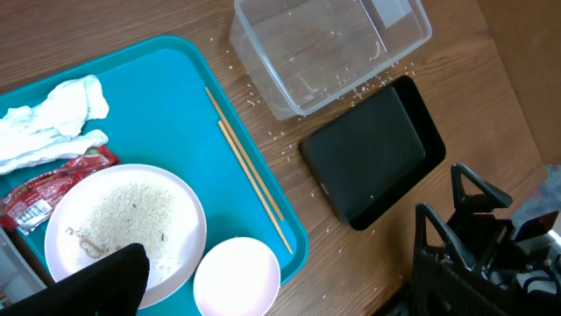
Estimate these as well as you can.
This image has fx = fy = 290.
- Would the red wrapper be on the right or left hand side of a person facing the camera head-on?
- right
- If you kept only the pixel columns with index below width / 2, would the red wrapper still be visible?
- yes
